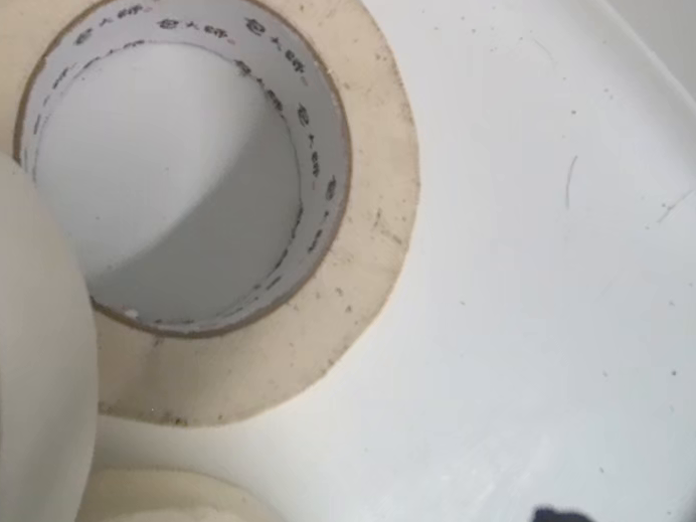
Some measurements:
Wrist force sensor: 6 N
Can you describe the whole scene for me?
A cream-coloured roll of tape with dark printed characters inside its core lies on a white surface marked with specks and scratches. Other pale, rounded objects are partly visible at the left and bottom left. A small dark shape pokes in at the bottom edge towards the right.
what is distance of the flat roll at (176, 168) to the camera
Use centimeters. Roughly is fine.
19 cm
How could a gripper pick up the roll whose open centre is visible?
Grip its ring wall, one finger inside the hole
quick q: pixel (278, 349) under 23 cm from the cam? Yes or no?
yes
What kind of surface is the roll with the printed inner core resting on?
On a white, slightly dirty surface
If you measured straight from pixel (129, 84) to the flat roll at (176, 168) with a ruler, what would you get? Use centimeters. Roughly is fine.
3 cm
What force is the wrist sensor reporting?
The wrist sensor is reporting a force of 6 N.
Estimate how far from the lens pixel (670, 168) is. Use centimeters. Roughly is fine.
25 cm
